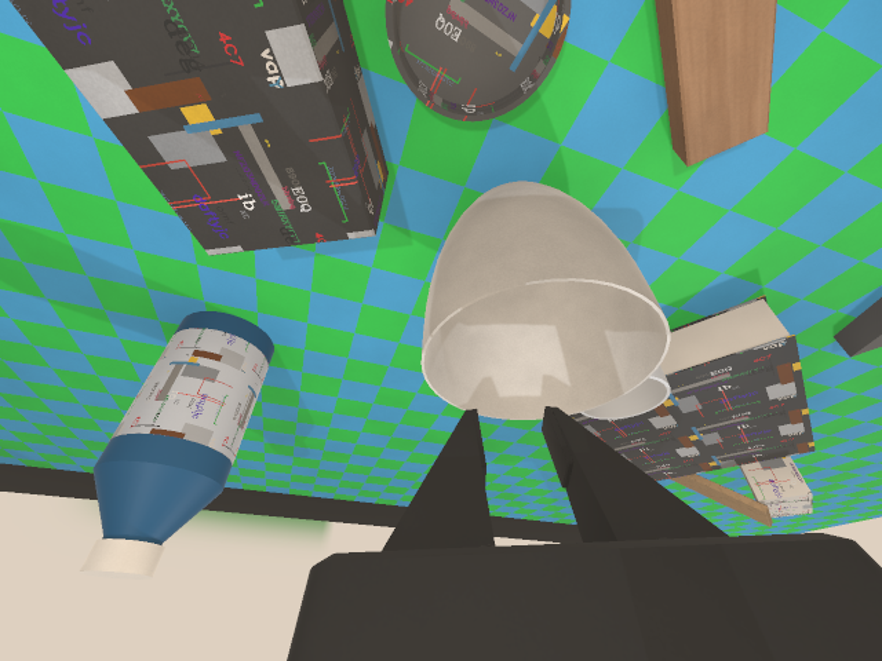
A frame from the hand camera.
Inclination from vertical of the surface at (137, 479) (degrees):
33
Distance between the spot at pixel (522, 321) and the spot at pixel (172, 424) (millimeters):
197
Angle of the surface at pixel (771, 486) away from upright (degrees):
0
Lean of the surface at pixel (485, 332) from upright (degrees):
12
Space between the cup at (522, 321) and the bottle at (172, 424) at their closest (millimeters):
139
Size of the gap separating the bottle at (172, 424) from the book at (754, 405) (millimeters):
216
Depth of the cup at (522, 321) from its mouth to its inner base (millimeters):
78
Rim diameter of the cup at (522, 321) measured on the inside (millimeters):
88
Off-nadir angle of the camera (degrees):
50
